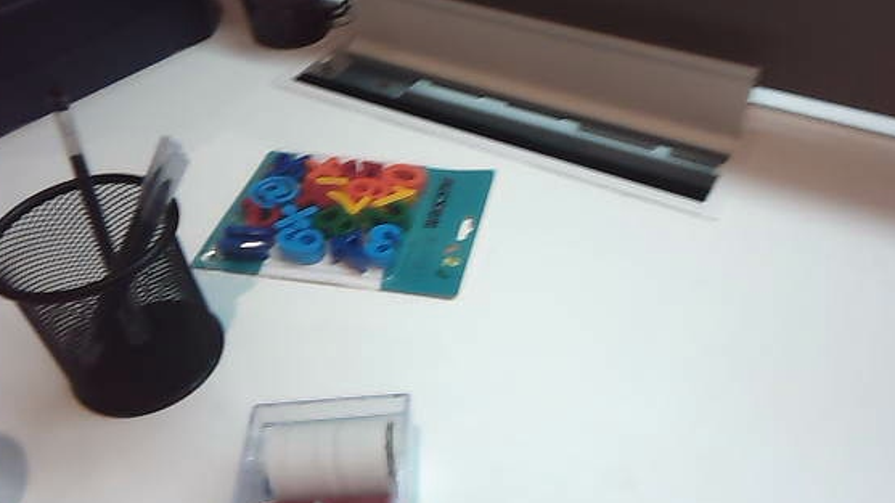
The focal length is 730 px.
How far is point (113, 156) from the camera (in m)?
0.57
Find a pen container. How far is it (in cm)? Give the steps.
Pixel: (127, 327)
Edges: (40, 191), (195, 388)
Size in pixels = √((195 - 40)² + (388 - 191)²) = 251 px
Actual size ≈ 12.8 cm
Distance = focal length × actual size / size in pixels = 730 × 12.8 / 251 = 37.2 cm
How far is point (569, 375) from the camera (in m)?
0.41
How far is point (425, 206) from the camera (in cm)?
51.6
